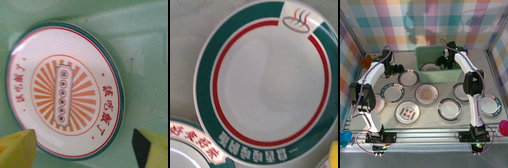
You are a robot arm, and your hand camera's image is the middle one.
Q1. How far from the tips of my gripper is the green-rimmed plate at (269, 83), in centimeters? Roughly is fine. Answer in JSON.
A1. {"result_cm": 13}

